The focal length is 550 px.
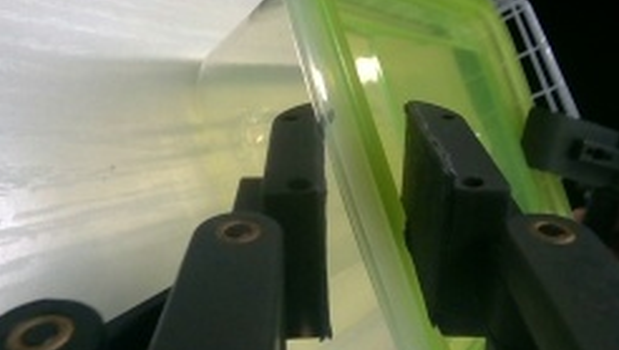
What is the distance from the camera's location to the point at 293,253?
0.082 m

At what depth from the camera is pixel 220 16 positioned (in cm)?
16.8

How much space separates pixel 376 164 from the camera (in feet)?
0.320

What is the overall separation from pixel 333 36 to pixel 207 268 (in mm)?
50

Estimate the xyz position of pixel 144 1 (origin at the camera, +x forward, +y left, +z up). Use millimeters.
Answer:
(144, 43, 46)

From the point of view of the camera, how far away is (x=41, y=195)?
0.106 m

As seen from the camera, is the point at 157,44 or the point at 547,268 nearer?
the point at 547,268

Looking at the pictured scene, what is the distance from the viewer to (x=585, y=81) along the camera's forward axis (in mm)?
1109

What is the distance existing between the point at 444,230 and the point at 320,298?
0.070 ft

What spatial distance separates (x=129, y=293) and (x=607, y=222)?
217 mm

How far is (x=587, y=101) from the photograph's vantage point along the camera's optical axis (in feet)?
3.625

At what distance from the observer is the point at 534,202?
0.691ft

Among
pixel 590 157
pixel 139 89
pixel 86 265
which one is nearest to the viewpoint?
pixel 86 265

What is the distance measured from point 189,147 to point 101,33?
3.4 cm

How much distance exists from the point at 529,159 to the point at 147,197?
14.8 centimetres

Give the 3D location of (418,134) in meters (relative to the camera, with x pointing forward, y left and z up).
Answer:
(0.100, -0.020, 0.007)

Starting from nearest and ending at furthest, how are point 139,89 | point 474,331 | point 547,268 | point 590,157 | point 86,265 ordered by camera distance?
point 547,268 < point 474,331 < point 86,265 < point 139,89 < point 590,157

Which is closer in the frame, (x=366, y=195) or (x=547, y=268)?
(x=547, y=268)

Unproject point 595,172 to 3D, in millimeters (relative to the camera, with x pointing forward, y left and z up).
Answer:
(214, -114, 1)

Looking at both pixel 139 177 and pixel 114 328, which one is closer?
pixel 114 328

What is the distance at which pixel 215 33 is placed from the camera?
0.537ft

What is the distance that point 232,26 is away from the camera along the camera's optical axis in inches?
6.76
